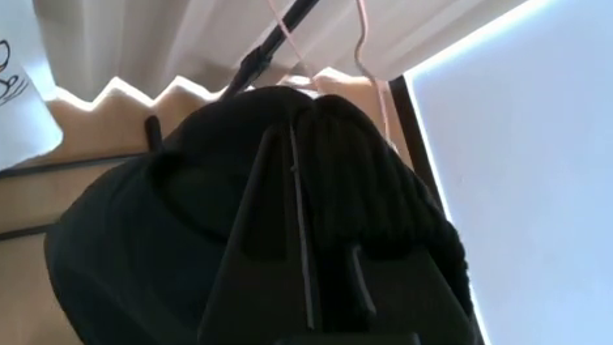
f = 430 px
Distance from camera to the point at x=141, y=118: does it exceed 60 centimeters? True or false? true
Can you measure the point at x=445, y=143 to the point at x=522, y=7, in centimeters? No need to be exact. 53 centimeters
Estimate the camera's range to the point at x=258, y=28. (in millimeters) 1030 millimeters
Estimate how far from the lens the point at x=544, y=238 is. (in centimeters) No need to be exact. 136 centimeters
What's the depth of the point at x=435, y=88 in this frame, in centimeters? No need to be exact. 163 centimeters
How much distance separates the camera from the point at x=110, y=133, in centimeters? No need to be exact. 123 centimeters
